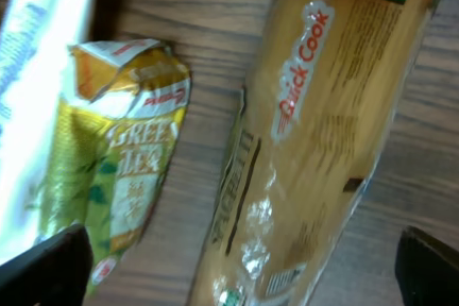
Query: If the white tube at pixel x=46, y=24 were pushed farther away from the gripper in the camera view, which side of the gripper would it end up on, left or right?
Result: Left.
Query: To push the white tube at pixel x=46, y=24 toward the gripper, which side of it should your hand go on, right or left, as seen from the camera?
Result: Left.
